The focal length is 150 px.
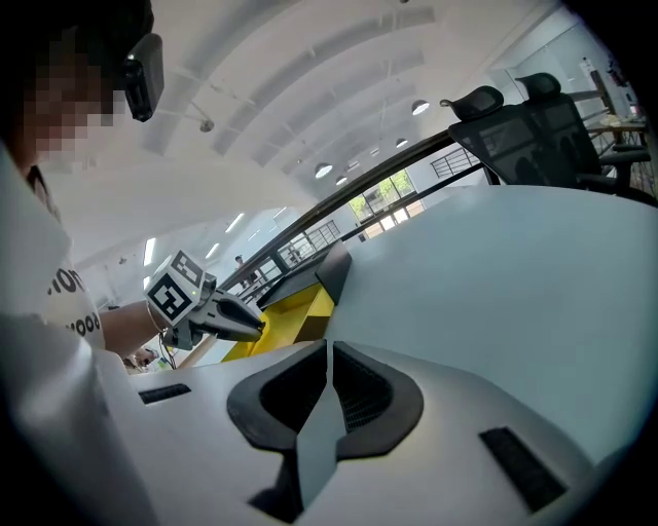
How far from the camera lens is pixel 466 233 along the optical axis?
0.242 meters

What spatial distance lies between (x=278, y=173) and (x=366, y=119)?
346.2cm

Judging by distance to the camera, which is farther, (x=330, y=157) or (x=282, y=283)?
(x=330, y=157)

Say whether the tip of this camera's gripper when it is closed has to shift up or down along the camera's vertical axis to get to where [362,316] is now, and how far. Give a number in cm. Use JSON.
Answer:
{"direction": "down", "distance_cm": 2.8}

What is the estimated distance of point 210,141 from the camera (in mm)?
2277

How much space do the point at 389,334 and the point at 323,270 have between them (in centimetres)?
16.6

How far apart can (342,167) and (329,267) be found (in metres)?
6.672

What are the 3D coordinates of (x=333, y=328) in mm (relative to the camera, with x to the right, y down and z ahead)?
(7, 101, 229)

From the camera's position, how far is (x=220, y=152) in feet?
8.854

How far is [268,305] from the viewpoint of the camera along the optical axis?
1.148 ft

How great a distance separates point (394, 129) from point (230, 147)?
548.3 cm

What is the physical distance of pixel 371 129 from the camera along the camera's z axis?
441.1cm

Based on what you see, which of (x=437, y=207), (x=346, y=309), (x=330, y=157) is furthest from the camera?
(x=330, y=157)

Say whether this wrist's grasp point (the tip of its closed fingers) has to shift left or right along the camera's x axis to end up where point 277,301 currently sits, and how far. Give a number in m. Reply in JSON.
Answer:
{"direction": "left", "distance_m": 0.110}

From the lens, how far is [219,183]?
2.675m

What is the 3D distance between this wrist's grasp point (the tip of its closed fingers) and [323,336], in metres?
0.128

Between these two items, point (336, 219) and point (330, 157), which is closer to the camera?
point (330, 157)

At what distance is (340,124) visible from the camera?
383.0 cm

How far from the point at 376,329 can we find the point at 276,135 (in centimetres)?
478.1

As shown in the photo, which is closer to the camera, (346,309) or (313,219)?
(346,309)

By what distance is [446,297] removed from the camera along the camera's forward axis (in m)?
0.164

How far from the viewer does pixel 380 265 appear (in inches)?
13.51

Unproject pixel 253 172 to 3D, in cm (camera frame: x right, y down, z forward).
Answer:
(-208.9, -250.0, 367.1)

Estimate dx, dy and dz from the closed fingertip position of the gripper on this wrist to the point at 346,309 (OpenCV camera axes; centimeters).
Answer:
(3.7, 2.7, 15.1)

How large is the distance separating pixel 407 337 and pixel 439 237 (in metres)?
0.253

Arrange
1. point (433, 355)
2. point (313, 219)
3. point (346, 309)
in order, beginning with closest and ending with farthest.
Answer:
point (433, 355), point (346, 309), point (313, 219)

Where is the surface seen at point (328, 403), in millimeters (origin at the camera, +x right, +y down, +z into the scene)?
(-1, 145, 127)
